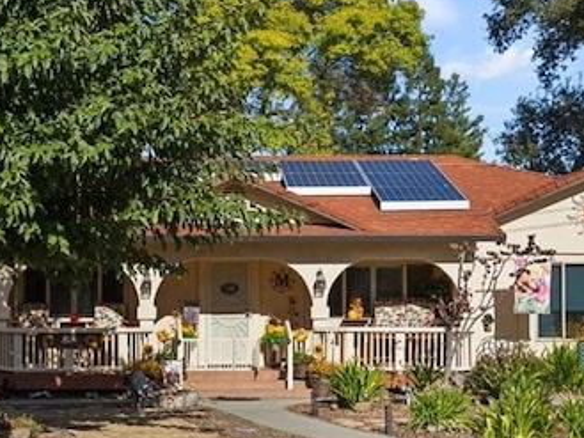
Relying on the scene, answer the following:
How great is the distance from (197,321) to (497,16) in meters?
22.3

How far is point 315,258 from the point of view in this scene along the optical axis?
64.0 ft

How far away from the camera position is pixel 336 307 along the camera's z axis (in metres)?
21.4

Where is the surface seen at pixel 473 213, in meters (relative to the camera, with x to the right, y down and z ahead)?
(3.26, -0.09, 20.81)

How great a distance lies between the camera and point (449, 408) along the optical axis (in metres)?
13.8

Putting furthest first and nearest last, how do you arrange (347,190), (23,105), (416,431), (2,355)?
(347,190)
(2,355)
(416,431)
(23,105)

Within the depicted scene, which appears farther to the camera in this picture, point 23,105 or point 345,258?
point 345,258

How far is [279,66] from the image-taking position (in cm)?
3293

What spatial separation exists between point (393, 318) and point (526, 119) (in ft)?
68.8

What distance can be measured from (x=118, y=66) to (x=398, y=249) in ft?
32.9

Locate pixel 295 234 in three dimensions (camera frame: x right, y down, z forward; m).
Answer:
(0.06, 0.26, 19.01)

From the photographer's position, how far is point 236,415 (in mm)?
15722

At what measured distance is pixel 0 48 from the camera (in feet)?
31.1

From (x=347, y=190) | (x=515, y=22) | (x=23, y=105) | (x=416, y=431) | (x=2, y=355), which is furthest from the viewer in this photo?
(x=515, y=22)

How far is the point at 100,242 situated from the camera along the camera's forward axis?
37.4ft

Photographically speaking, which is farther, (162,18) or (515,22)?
(515,22)

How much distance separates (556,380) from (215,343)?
5.76 meters

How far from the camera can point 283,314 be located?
21399 mm

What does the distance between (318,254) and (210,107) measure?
845 cm

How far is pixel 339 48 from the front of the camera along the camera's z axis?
120 ft

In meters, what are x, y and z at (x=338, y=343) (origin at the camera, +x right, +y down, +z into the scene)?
(0.78, 2.11, 19.50)

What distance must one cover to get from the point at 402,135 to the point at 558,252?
2949 cm

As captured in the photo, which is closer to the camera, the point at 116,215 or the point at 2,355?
the point at 116,215
